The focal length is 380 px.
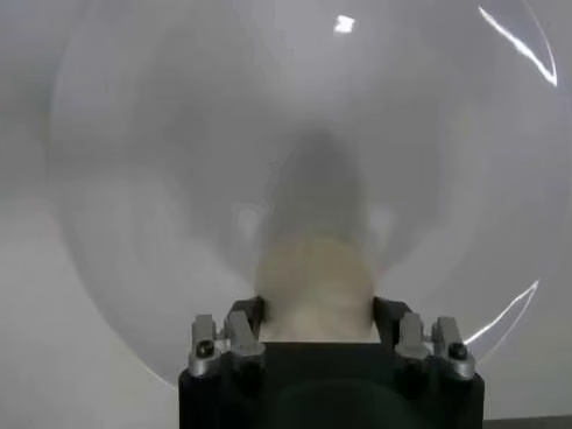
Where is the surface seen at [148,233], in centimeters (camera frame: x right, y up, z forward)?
(-8.6, -1.2, 24.2)

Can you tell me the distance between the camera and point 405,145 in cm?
25.3

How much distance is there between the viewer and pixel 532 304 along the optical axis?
0.879 feet

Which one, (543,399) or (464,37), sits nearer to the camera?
(464,37)

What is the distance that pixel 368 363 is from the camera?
15.5cm

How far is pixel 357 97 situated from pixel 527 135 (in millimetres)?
123

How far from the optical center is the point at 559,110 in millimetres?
258

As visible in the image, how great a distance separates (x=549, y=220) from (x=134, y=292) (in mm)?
286

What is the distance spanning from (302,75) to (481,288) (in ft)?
0.626

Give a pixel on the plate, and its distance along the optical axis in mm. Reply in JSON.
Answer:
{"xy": [157, 176], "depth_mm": 239}

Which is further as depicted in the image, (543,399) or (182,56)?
(543,399)

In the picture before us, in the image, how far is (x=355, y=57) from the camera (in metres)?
0.245

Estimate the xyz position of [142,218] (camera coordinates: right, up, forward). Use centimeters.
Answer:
(-8.9, -0.3, 24.0)

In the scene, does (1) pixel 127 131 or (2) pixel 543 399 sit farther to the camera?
(2) pixel 543 399

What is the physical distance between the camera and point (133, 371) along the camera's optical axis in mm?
248

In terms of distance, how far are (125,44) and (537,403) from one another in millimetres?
372

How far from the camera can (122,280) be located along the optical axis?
0.242 meters

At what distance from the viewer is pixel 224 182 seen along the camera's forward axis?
24.5 cm
